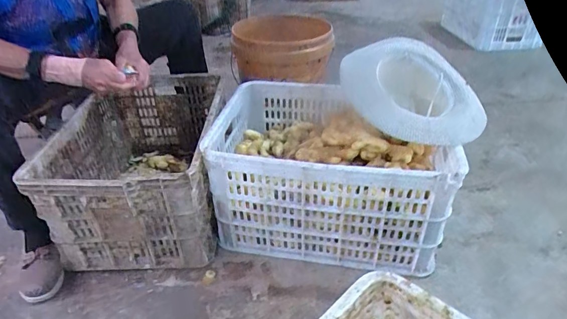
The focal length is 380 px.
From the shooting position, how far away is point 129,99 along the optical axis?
1.188 meters

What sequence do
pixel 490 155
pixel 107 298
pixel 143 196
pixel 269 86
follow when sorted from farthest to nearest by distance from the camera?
pixel 490 155
pixel 269 86
pixel 107 298
pixel 143 196

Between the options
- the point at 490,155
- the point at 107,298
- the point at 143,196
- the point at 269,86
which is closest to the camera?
the point at 143,196

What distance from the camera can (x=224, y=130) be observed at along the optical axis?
35.93 inches

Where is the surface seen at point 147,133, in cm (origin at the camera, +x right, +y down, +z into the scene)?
(-43.5, -8.5, 123.3)

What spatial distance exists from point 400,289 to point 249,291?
41.1 centimetres

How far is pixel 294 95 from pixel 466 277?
62.4 centimetres

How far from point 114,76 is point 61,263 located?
421 mm

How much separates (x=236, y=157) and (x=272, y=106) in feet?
1.225

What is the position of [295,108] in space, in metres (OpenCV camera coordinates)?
(0.034, -0.146, 1.105)

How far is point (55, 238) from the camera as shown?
0.813 m

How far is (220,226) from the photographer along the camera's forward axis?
893 millimetres

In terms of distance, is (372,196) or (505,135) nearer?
(372,196)

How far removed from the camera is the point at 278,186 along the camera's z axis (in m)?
0.798

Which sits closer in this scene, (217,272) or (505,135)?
(217,272)

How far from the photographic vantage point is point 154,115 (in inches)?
46.83

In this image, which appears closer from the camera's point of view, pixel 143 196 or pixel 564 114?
pixel 143 196

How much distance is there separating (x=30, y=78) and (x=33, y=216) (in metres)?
0.292

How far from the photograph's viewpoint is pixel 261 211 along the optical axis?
0.837 metres

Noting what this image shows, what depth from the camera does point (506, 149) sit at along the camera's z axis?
4.075ft

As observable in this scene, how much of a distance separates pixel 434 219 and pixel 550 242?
0.390m

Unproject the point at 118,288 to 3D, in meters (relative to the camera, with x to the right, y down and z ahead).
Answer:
(-0.358, 0.280, 0.836)

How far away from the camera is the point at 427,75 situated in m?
0.987
